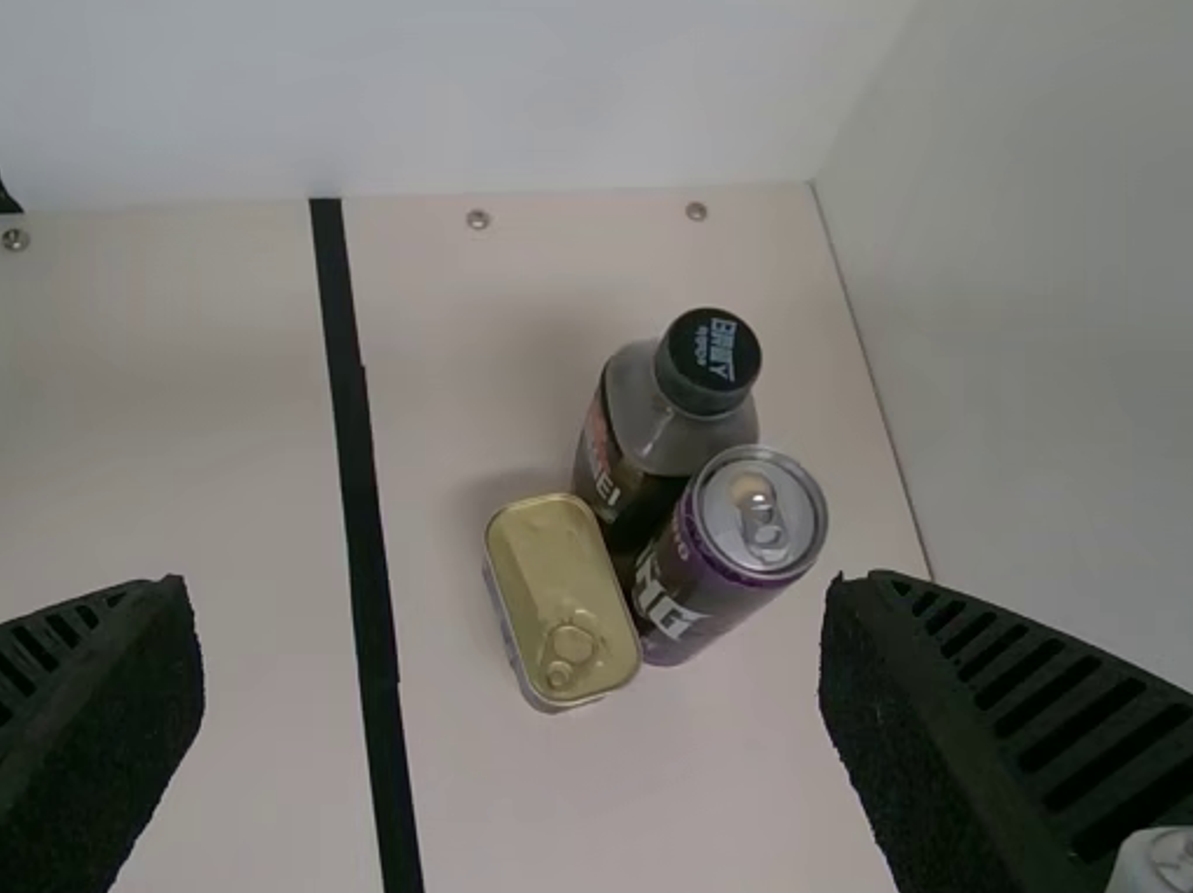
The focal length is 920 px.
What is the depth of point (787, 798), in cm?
46.9
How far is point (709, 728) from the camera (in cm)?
47.5
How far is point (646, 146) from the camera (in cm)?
55.0
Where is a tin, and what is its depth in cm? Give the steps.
Position in the image: (560, 597)
Endpoints: (524, 498), (592, 700)
Apparent size = √((592 - 524)² + (700 - 498)²) = 213 px
Physical size ≈ 10.2 cm
Depth = focal length · physical size / apparent size = 920 · 10.2 / 213 = 44.1 cm
